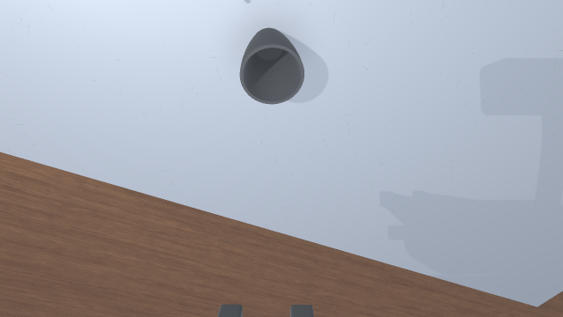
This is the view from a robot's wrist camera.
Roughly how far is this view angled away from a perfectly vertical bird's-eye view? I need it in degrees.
Approx. 38 degrees.
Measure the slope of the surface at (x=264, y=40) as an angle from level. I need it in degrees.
Approx. 85 degrees.
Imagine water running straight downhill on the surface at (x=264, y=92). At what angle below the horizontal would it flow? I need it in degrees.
Approx. 85 degrees.
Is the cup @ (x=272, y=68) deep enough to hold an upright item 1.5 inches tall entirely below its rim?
Yes.
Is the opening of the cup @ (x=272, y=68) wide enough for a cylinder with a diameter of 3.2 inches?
No.
